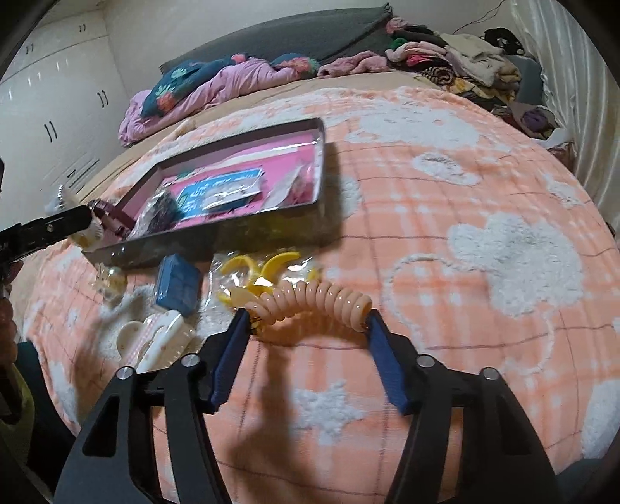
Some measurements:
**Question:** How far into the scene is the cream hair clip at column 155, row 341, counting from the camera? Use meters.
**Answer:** 0.13 meters

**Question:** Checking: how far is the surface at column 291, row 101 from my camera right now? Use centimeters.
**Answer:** 61 centimeters

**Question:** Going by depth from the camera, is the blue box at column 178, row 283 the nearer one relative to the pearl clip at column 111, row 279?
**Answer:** Yes

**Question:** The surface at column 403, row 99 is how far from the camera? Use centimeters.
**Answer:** 47 centimeters

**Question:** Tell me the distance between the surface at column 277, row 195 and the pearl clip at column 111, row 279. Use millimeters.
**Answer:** 195 millimeters

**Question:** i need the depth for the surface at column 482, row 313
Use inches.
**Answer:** 4 inches

